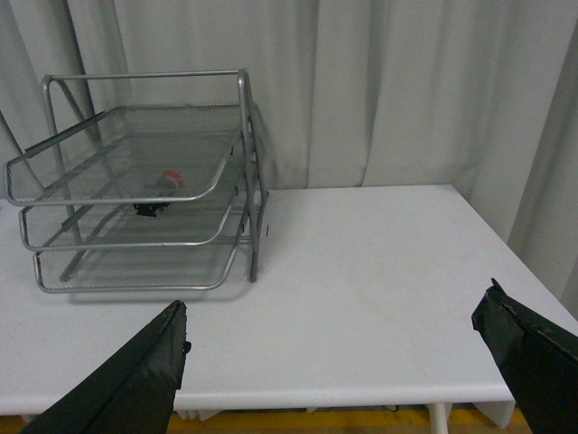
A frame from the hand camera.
The camera is separated from pixel (x=309, y=268) by 53.3 centimeters.
The difference in camera distance, pixel (x=277, y=186) minus pixel (x=289, y=19), is 16.0 centimeters.
Looking through the camera, pixel (x=242, y=123) is about 48.4 centimeters away.
As far as I can tell, pixel (x=51, y=237) is 47.8 centimeters from the camera.
The distance separating pixel (x=51, y=237) and pixel (x=289, y=19) is roughly 48.5 centimeters.
